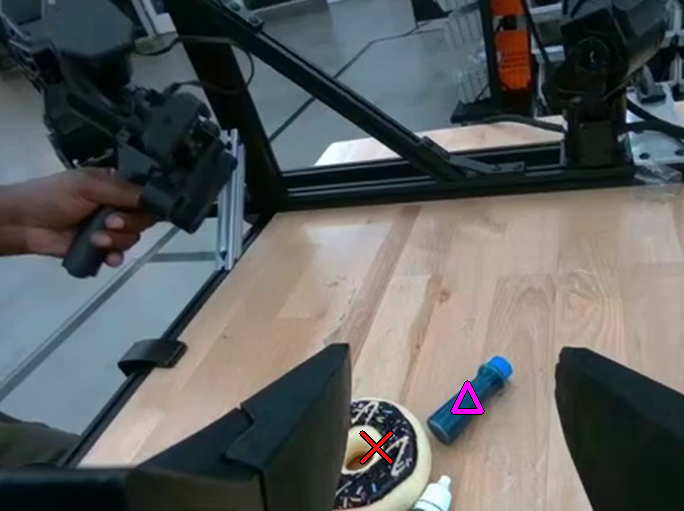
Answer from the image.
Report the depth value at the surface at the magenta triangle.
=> About 313 mm.
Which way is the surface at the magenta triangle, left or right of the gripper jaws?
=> Right.
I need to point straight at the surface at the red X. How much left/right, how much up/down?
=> Left 25 mm, down 135 mm.
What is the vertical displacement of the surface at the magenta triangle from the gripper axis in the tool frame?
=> Down 124 mm.
